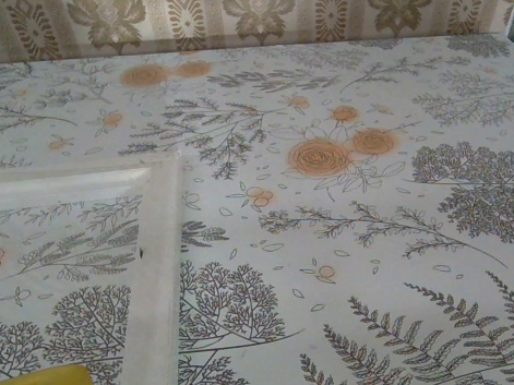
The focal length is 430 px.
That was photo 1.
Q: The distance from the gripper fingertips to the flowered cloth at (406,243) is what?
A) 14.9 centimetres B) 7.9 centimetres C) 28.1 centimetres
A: A)
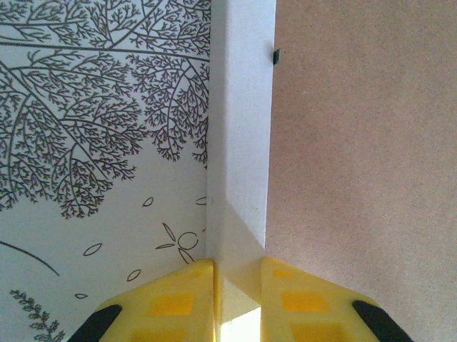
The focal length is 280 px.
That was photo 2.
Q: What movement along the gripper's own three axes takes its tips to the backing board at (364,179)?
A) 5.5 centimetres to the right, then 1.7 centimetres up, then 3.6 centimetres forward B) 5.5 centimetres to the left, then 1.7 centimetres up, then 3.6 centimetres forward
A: A)
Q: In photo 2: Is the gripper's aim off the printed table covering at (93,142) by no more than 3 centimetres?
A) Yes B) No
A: B)
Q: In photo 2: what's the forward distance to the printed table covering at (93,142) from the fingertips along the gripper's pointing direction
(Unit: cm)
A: 0.6 centimetres
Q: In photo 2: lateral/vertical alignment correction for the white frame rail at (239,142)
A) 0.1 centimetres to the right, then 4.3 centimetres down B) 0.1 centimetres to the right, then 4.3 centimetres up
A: B)
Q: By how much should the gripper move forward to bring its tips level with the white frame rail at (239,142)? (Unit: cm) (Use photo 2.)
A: 1.0 centimetres
